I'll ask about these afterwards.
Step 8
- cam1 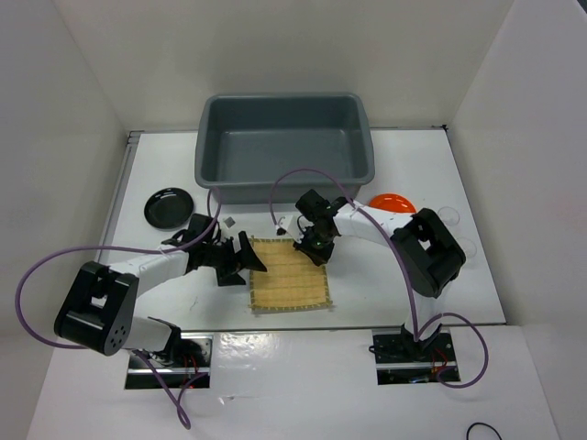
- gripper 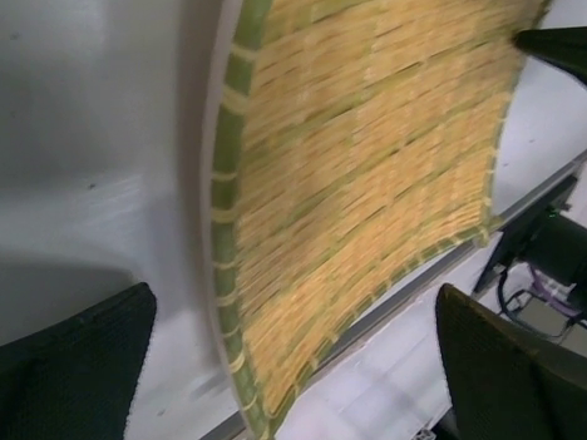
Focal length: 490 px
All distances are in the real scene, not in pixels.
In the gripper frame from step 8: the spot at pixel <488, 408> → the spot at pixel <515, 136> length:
27.1cm
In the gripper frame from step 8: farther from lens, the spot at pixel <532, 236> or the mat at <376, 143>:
The spot at pixel <532, 236>
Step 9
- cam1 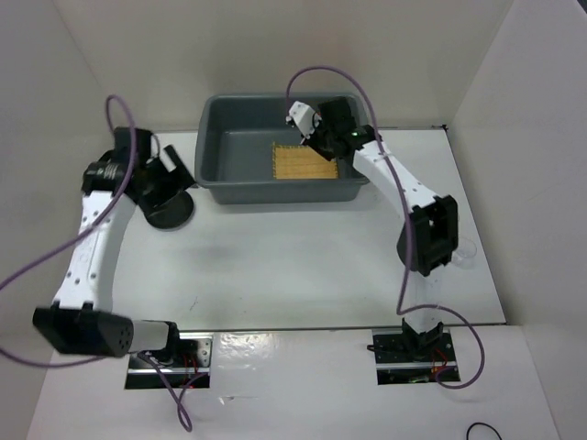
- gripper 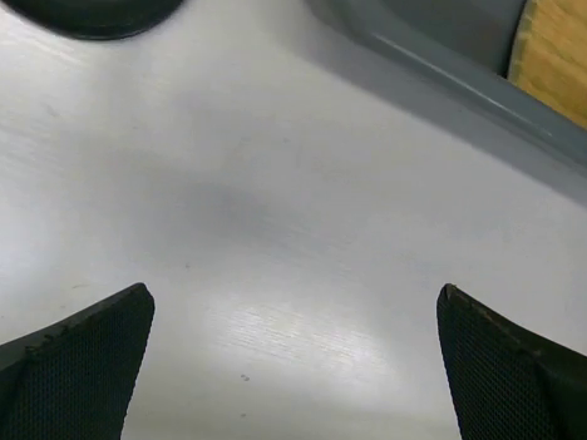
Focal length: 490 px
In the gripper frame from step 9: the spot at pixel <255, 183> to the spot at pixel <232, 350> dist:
14.8cm
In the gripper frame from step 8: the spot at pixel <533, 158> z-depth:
39.4cm
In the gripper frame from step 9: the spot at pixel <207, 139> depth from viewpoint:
36.8cm
